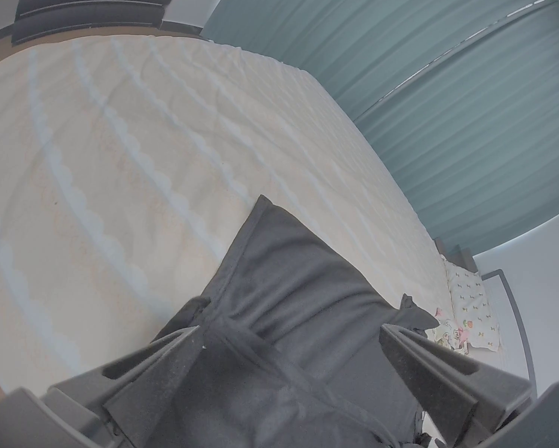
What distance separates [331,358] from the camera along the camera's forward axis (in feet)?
0.668

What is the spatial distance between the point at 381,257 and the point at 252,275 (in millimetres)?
360

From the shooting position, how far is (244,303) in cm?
17.3

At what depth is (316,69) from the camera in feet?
4.064

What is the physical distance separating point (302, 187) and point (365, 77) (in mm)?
1387

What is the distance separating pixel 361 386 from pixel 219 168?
0.354 meters

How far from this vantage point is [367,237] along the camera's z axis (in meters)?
0.420

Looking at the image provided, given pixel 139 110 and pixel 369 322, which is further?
pixel 369 322

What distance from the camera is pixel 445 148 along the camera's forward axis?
43.31 inches

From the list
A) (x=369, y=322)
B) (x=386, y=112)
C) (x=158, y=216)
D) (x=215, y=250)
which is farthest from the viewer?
(x=386, y=112)

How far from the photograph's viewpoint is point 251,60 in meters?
0.509

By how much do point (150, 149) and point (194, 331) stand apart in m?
0.195

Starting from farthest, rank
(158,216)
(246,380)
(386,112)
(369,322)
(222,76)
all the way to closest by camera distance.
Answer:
(386,112) > (222,76) > (369,322) > (158,216) > (246,380)

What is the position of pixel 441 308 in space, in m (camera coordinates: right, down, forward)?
(0.726, 0.374, 0.657)

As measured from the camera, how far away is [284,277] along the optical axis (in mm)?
214

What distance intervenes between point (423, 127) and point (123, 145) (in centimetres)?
164.2

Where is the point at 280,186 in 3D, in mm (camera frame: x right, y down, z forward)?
(1, -57, 296)

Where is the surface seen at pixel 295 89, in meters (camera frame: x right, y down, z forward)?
(0.052, -0.493, 0.632)

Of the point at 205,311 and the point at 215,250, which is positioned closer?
the point at 205,311

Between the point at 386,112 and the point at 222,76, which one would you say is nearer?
the point at 222,76

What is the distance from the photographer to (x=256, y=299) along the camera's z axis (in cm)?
18.2

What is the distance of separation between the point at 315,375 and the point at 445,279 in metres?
1.383

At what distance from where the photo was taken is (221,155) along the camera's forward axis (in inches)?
9.76
